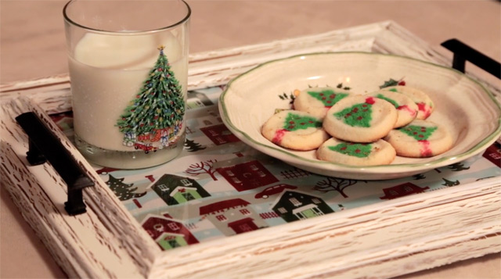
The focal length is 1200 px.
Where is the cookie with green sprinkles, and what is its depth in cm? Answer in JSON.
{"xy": [356, 152], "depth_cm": 78.2}
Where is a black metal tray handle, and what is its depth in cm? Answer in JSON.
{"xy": [56, 159], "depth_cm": 74.3}
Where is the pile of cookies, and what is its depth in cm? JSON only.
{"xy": [360, 126], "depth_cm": 79.4}
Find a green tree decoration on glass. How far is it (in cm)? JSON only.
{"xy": [154, 110], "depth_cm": 77.8}
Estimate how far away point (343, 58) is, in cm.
90.6
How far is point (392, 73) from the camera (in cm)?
90.2
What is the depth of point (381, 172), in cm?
74.9
